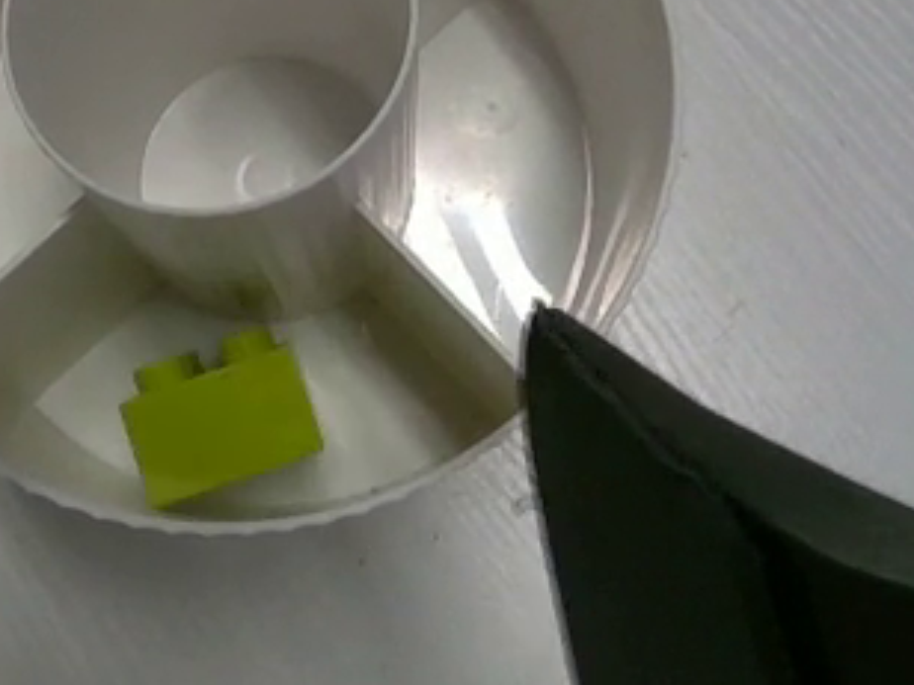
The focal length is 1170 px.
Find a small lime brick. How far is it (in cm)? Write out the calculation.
Position in the image: (224, 416)
Edges: (131, 445), (308, 384)
Size in the image = sqrt((308 - 131)^2 + (445 - 384)^2) = 187 px
Physical size: about 3.4 cm
Distance from the camera = focal length * physical size / size in the image = 1170 * 3.4 / 187 = 21.3 cm
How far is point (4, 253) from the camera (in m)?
0.265
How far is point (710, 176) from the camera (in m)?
0.278
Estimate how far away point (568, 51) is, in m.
0.251
